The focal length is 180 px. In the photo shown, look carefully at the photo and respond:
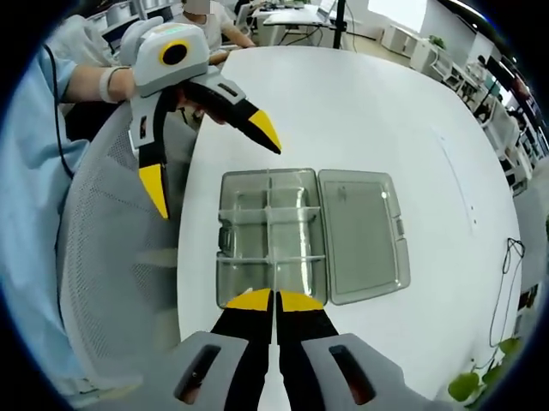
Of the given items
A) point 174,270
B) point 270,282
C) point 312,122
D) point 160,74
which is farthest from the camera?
point 312,122

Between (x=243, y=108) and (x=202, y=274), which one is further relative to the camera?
(x=202, y=274)

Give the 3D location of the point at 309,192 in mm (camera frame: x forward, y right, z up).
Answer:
(246, 47, 24)

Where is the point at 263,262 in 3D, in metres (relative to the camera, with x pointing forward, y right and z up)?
(0.224, -0.014, -0.067)

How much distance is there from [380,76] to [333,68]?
6.74 inches

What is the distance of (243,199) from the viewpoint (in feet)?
0.846

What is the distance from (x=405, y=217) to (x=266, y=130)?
0.803 feet

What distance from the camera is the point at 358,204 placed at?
21.9 centimetres

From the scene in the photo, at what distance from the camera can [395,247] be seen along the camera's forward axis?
19.7cm

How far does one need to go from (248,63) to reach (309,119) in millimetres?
331

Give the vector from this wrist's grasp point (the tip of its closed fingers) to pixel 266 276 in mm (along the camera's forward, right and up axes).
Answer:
(93, -15, -23)

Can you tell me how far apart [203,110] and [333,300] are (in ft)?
0.863

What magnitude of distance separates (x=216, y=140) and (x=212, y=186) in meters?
0.095

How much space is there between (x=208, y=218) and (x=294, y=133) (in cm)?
20.4

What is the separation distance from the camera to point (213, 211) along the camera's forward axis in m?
0.254

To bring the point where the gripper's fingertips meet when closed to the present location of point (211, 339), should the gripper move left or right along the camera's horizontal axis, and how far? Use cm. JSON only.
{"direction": "left", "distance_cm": 2.8}

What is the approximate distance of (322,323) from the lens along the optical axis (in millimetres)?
69

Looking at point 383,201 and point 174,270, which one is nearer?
point 383,201

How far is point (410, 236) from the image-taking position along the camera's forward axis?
0.224 metres

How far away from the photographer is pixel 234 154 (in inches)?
11.33

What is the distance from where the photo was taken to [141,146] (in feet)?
0.393

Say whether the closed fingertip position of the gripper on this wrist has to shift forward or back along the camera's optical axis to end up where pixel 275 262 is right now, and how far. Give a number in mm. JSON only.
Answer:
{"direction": "forward", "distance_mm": 97}

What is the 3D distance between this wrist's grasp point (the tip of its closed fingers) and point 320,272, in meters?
0.087

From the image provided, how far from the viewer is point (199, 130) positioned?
12.68 inches

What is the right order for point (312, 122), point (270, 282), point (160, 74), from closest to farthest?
point (160, 74)
point (270, 282)
point (312, 122)

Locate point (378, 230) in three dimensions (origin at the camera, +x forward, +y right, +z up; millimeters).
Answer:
(207, 134, -27)

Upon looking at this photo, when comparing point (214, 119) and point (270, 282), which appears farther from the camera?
point (270, 282)
